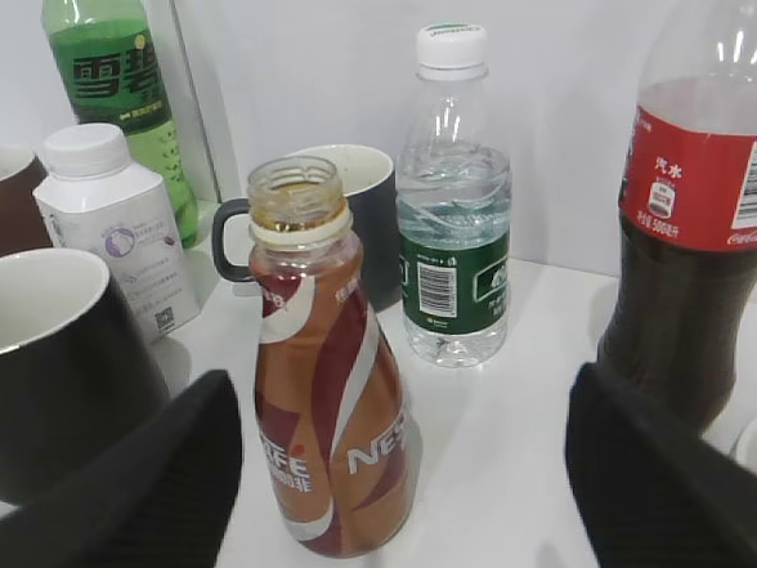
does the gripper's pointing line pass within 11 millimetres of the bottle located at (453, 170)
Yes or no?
No.
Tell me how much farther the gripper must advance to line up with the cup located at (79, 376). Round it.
13 centimetres.
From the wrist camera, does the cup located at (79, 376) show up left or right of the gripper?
Left.
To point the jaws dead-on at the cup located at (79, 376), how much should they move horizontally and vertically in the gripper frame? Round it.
Left: 13 centimetres, then down: 7 centimetres.
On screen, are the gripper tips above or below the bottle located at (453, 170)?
Below.
